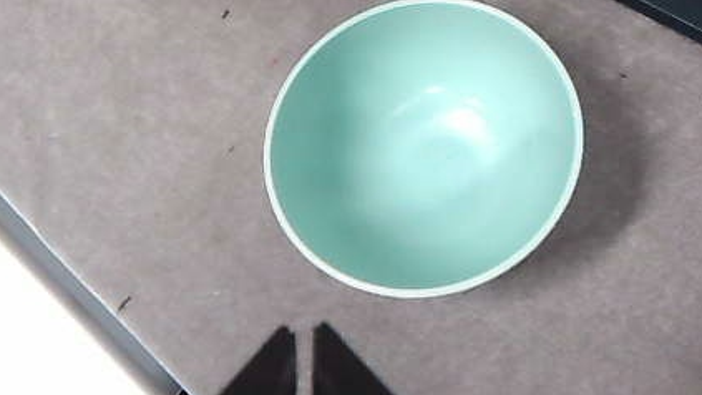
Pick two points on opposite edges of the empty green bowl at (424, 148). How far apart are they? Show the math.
Actual size ≈ 12.3 cm
Opposite edges: (264, 147), (583, 147)
Size in pixels = 583 − 264 = 319 px
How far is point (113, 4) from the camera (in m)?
0.428
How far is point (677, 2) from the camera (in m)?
0.317
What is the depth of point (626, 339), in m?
0.288
